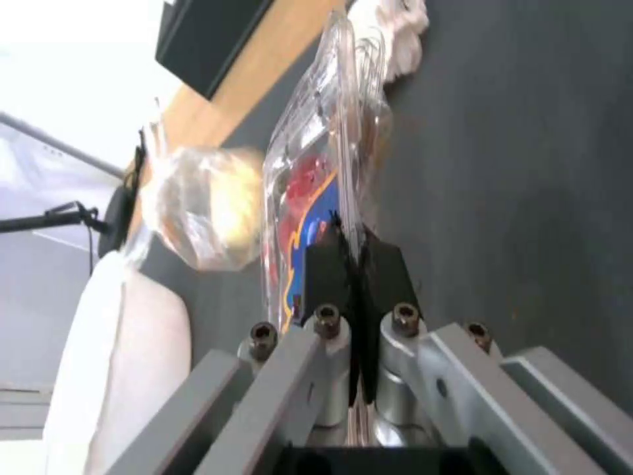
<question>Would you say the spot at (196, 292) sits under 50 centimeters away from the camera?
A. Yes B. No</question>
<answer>A.</answer>
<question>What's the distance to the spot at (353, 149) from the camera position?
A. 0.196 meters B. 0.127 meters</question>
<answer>B.</answer>
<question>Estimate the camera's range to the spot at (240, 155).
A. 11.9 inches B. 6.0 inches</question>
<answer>A.</answer>
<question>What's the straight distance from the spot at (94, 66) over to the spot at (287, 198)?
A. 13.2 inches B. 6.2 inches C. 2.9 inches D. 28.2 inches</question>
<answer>D.</answer>
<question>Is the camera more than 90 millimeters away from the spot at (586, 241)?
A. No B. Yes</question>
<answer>B.</answer>
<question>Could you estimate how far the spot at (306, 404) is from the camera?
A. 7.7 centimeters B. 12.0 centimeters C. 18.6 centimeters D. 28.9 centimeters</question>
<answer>A.</answer>
